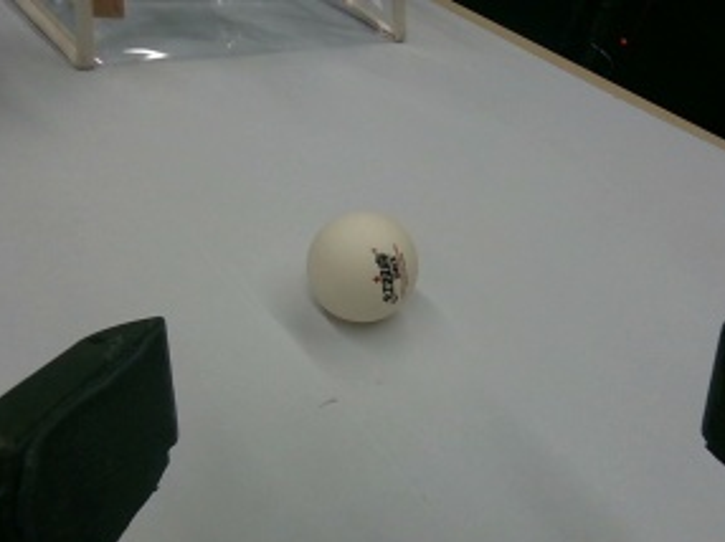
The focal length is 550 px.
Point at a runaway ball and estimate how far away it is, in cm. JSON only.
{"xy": [361, 267], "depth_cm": 17.9}
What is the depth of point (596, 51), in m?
1.808
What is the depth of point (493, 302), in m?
0.228
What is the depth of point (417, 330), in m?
0.207
